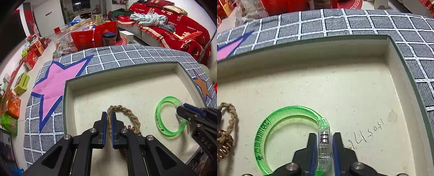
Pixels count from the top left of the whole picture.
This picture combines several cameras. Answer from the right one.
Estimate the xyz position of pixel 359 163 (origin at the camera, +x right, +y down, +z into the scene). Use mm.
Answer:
(19, 42, 74)

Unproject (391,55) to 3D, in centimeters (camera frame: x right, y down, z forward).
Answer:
(7.8, -4.1, 16.3)

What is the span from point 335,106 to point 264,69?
10.8 cm

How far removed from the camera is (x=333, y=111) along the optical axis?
14.8 centimetres

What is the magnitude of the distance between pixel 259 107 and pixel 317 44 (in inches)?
3.91

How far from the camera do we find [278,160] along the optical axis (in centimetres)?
12.4

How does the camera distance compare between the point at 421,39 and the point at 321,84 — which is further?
the point at 421,39

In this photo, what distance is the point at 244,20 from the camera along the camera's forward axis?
593 millimetres

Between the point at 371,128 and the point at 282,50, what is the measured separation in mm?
134

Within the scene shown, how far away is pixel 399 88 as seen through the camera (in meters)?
0.149

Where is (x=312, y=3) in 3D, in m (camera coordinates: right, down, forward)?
(-0.049, -0.339, 0.522)

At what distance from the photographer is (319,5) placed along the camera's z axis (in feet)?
1.739

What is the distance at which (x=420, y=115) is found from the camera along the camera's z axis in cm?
11.1

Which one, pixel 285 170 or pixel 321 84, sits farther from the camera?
pixel 321 84

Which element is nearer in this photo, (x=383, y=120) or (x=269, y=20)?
(x=383, y=120)

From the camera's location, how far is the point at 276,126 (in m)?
0.142

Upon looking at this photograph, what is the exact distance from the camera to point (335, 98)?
0.513ft

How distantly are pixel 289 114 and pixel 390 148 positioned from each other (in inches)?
4.11

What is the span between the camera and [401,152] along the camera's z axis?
0.118 meters

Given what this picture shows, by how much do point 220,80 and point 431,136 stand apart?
273mm

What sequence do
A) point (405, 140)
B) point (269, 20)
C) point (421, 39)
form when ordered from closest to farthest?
point (405, 140) → point (421, 39) → point (269, 20)

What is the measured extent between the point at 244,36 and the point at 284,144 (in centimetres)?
24.3

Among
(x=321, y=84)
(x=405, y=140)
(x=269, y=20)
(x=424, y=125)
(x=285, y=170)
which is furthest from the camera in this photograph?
(x=269, y=20)
